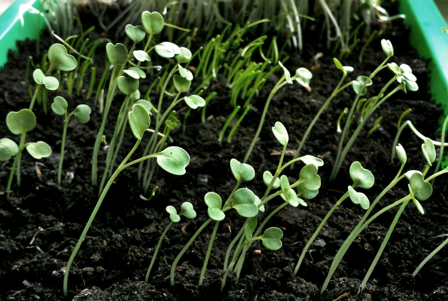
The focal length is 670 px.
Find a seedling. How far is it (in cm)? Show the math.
Position in the image: (79, 117)
Opposite edges: (58, 185), (66, 100)
Apparent size = √((66 − 58)² + (185 − 100)²) = 85 px
True size ≈ 3.4 cm
Depth = focal length × true size ÷ apparent size = 670 × 3.4 ÷ 85 = 26.8 cm
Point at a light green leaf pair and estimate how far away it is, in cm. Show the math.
Position in the image: (183, 212)
Opposite edges: (166, 211), (195, 211)
Apparent size = 195 − 166 = 29 px
True size ≈ 1.0 cm
Depth = focal length × true size ÷ apparent size = 670 × 1.0 ÷ 29 = 23.1 cm
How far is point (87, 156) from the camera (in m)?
0.31
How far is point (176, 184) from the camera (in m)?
0.30
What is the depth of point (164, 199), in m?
0.30
